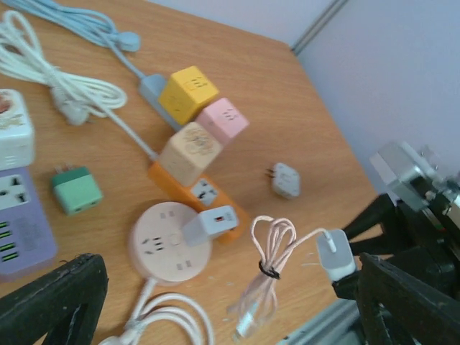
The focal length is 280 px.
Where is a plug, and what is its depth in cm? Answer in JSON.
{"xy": [336, 254], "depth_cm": 24.3}
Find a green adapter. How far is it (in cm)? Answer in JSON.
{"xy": [75, 190], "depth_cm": 31.4}
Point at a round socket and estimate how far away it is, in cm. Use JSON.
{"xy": [170, 241], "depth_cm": 34.2}
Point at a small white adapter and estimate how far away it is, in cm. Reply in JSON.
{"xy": [287, 180], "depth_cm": 54.2}
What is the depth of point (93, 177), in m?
0.359
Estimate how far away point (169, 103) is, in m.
0.434
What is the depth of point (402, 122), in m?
0.738
